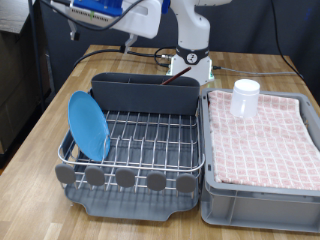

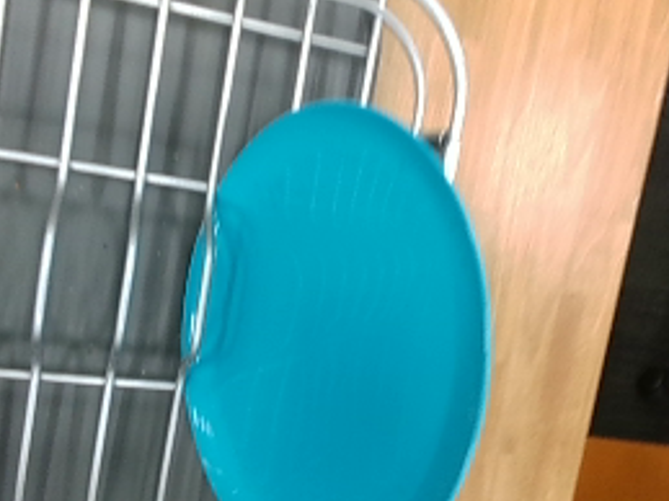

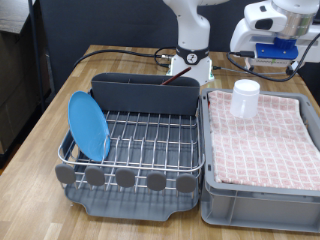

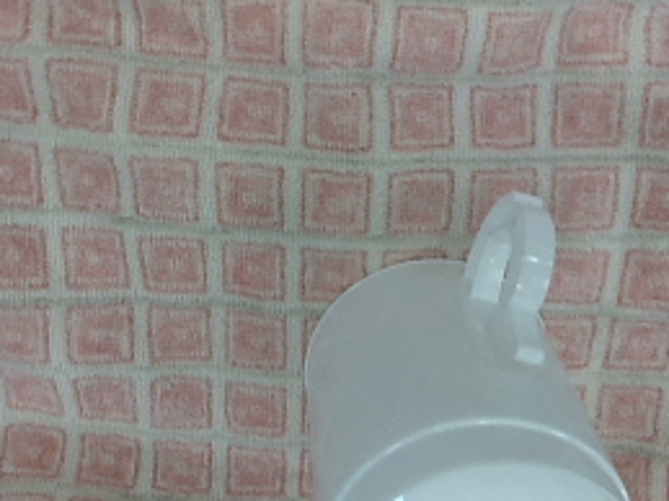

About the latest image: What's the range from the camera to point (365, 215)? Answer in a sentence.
The image puts point (365, 215) at a depth of 20.8 centimeters.
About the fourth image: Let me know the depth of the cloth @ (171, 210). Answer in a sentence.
The depth at the cloth @ (171, 210) is 21.2 centimeters.
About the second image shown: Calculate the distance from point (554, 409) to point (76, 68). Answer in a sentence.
Going straight from point (554, 409) to point (76, 68) covers 32.1 centimeters.
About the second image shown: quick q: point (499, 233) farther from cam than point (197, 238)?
Yep.
